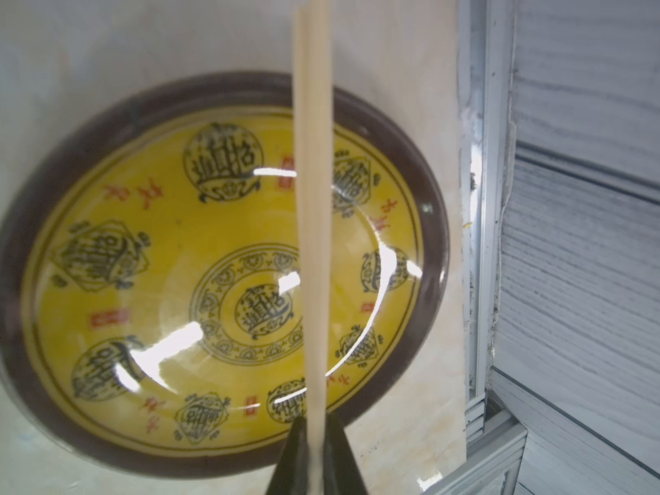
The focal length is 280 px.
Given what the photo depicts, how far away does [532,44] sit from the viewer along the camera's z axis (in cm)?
15.0

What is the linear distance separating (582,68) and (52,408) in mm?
248

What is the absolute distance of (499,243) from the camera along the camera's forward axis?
0.21 metres

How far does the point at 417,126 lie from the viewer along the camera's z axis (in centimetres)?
11.1

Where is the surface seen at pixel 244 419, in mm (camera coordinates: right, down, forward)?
(-40, 75, 125)

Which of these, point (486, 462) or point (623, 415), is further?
point (486, 462)

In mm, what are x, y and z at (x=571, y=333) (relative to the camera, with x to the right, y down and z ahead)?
(179, 60, 212)

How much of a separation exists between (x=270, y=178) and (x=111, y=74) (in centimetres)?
4.6

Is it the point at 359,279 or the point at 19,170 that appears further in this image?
the point at 359,279

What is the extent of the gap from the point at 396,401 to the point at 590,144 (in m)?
0.17

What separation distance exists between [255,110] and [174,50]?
0.02 meters

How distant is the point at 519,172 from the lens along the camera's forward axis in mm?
185

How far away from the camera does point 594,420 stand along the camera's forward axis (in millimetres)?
231

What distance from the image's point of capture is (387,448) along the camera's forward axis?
8.15 inches

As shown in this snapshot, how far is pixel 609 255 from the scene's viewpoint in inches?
6.63

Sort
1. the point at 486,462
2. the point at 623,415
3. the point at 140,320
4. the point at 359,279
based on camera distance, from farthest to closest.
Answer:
1. the point at 486,462
2. the point at 623,415
3. the point at 359,279
4. the point at 140,320

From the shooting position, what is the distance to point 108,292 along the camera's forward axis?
8.4 centimetres

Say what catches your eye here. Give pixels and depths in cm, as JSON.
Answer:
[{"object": "yellow plate", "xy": [5, 279], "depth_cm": 6.8}]
